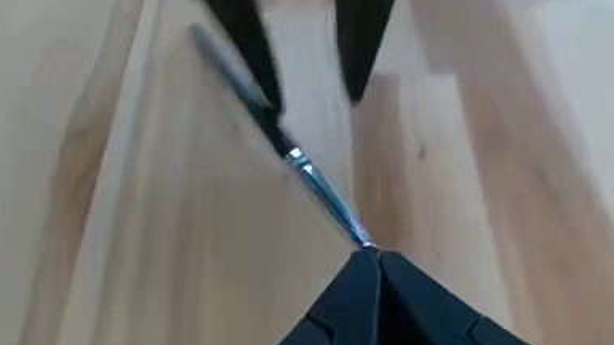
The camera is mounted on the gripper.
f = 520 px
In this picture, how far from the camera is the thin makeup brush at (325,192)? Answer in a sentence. Seen from the camera, the thin makeup brush at (325,192) lies at a depth of 17.6 cm.
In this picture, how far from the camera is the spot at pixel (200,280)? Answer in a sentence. Seen from the camera, the spot at pixel (200,280) lies at a depth of 15.7 cm.
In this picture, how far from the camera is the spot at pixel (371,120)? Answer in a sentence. Seen from the camera, the spot at pixel (371,120) lies at a depth of 19.5 cm.
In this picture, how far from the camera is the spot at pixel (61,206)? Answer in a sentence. Seen from the camera, the spot at pixel (61,206) lies at a depth of 17.2 cm.
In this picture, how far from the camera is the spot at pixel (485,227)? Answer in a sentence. Seen from the camera, the spot at pixel (485,227) lies at a depth of 16.8 cm.
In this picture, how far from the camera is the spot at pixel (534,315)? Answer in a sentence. Seen from the camera, the spot at pixel (534,315) lies at a depth of 15.1 cm.
